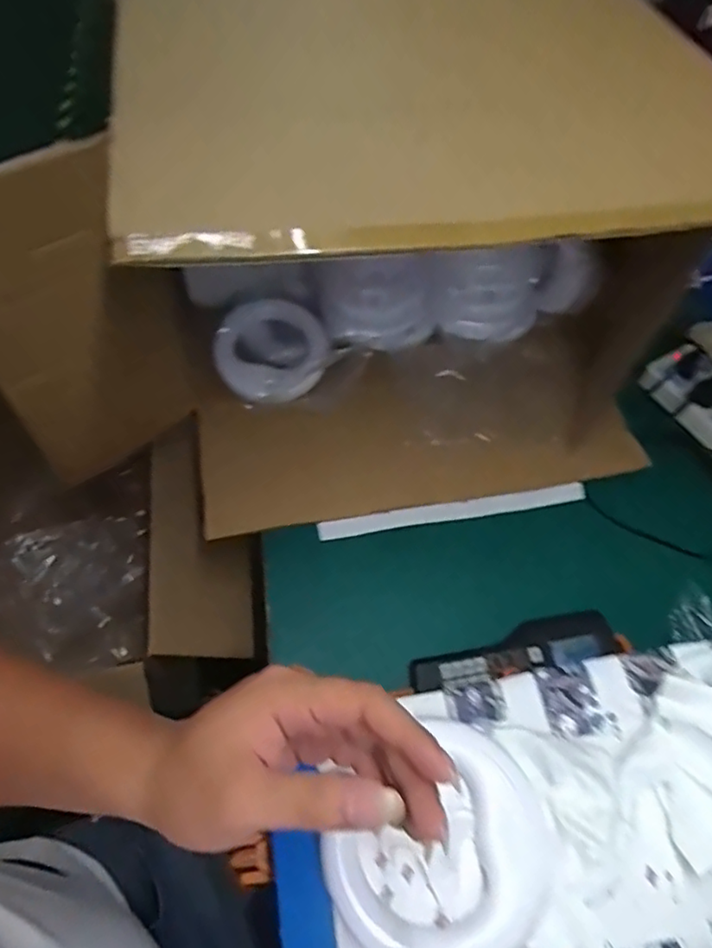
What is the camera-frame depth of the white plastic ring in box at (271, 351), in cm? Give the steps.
Edge pixels: (212, 349), (330, 349)
Real size across the line of sight ≈ 14.4 cm
Size in the image = 330 - 212 = 118 px
Focal length ≈ 600 px
Depth = focal length × real size / size in the image = 600 × 14.4 / 118 = 73.2 cm
